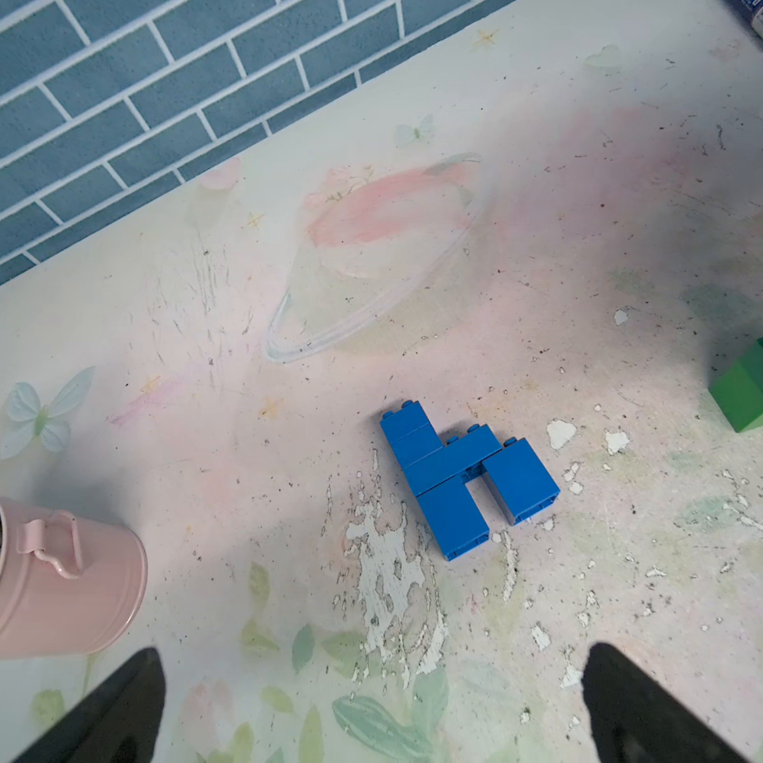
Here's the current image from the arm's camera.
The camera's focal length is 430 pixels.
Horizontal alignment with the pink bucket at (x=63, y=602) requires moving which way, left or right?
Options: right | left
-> left
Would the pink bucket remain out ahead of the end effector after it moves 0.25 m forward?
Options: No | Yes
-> No
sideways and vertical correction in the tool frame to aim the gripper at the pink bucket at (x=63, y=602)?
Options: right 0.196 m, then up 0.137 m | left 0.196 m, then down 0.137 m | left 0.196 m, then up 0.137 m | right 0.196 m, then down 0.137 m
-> left 0.196 m, then down 0.137 m
